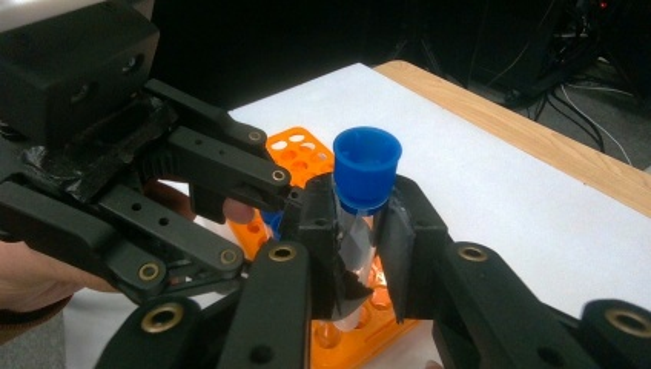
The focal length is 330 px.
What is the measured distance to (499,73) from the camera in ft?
4.613

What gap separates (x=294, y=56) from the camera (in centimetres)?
119.7

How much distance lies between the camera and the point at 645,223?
0.315 metres

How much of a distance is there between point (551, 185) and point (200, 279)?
383mm

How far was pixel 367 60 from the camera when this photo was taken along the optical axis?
4.884 feet

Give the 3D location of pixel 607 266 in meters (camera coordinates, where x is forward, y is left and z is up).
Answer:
(0.287, -0.245, -0.072)

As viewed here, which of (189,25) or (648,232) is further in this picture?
(189,25)

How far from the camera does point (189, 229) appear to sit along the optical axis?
0.104 m

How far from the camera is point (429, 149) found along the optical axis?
1.372 feet

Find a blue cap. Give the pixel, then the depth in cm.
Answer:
(367, 168), 6.5 cm

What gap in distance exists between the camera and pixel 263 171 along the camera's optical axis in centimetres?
13.0

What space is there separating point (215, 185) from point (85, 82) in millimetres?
57

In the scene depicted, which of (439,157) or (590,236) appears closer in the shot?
(590,236)

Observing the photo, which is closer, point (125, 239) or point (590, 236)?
point (125, 239)

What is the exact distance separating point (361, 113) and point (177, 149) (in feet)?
1.267

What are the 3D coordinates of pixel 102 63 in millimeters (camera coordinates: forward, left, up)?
(98, 66, 35)

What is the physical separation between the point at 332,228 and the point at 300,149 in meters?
0.296

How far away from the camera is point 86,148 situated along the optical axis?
0.109m
